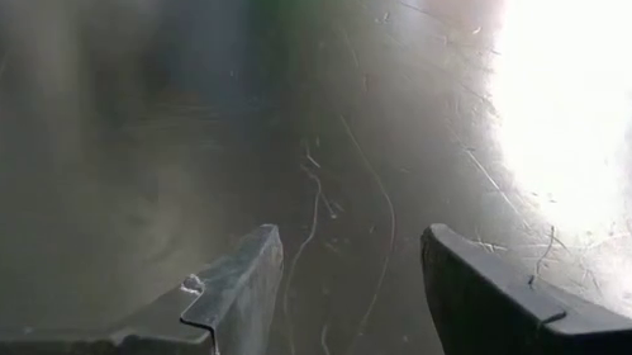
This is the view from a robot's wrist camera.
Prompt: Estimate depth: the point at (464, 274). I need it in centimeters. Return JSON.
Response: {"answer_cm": 8.1}

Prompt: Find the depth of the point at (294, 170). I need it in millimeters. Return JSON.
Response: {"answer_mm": 199}

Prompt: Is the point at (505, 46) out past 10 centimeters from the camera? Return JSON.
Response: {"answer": true}

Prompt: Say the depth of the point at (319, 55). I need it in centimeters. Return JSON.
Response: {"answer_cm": 25.9}

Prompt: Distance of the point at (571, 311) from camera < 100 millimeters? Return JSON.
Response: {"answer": true}

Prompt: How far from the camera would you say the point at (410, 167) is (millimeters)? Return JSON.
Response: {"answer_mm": 211}

